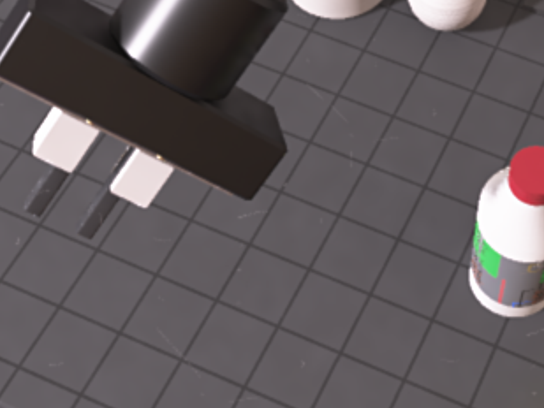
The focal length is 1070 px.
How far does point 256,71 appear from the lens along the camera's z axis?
768 mm

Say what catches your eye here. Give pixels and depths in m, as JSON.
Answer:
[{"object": "bottle", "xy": [523, 233], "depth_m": 0.572}]

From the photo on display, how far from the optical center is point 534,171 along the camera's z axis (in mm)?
554

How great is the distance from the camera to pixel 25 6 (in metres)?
0.457

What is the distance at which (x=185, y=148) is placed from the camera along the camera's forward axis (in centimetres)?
48.3

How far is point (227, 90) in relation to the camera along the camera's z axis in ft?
1.572

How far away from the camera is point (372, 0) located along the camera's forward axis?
0.775m
